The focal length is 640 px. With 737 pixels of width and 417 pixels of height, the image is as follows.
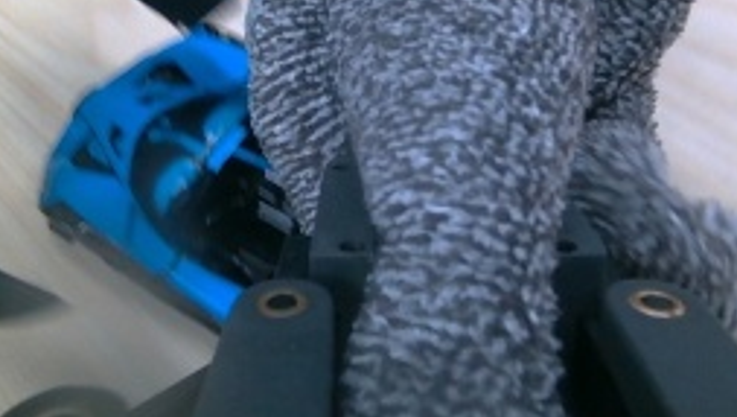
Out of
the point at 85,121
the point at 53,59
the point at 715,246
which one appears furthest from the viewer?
the point at 53,59

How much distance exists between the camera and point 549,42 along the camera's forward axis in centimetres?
7.9

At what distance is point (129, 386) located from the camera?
15.3 cm

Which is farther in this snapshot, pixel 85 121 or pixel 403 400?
pixel 85 121

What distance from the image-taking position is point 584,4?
8.5 centimetres

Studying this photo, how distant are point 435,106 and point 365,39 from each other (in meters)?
0.02

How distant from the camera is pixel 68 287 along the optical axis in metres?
0.17

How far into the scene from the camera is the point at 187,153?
0.501 ft

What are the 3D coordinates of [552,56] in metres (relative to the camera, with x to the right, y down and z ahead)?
(0.023, -0.019, 0.078)

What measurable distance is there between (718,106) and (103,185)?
0.16 meters

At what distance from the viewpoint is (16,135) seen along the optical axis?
0.19 metres

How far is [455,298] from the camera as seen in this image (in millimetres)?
66

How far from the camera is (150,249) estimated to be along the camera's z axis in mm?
144

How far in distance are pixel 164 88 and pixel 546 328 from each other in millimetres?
129

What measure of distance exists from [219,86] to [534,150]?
0.357 feet

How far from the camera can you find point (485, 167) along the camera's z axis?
72 mm

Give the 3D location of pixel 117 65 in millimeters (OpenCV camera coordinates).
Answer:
(-81, -46, 201)

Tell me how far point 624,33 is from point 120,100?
0.13 metres

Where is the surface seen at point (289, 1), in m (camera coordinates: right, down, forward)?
(-0.011, -0.030, 0.090)

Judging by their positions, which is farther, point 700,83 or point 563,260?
point 700,83

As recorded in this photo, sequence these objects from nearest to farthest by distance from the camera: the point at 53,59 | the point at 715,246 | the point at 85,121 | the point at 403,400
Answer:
the point at 403,400 < the point at 715,246 < the point at 85,121 < the point at 53,59

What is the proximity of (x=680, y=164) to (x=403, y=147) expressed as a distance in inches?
4.50
